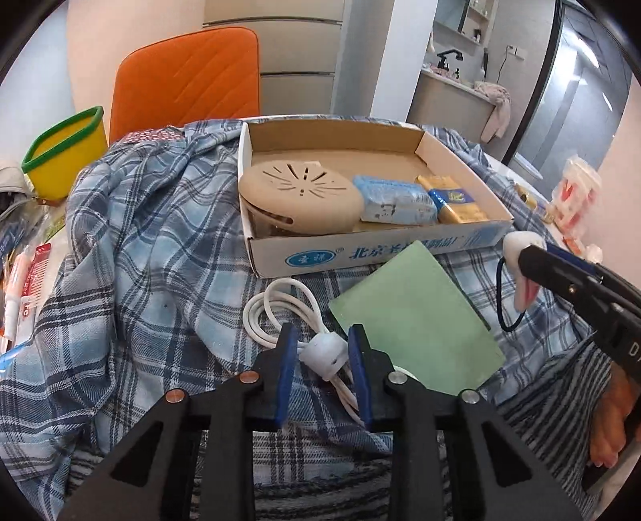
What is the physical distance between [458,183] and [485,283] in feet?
0.427

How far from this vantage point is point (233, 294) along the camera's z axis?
5.98 inches

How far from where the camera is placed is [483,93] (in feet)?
3.400

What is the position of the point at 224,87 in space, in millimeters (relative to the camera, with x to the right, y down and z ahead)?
(-179, -341, 350)

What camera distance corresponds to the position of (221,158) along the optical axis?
0.798 ft

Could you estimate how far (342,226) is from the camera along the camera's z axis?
5.49 inches

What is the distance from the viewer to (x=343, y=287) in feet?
0.547

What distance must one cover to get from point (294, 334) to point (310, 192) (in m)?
0.082

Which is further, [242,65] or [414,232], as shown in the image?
[242,65]

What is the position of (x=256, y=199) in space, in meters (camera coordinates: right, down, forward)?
(-0.034, -0.036, 0.126)

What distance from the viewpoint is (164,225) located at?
0.160m

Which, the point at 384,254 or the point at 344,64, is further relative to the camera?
the point at 344,64

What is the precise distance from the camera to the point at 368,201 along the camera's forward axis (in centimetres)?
18.8

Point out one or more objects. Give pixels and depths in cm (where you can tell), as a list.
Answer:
- yellow packet (456,200): 21.7 cm
- box (361,253): 16.0 cm
- shirt (140,241): 16.5 cm
- orange chair (188,80): 32.7 cm
- coiled white cable (276,316)
- blue tissue pack (396,200): 19.2 cm

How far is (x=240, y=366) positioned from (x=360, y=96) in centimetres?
138.6

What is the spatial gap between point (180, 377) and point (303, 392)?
69 millimetres

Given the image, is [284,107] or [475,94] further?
[475,94]

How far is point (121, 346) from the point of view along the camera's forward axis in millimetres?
111
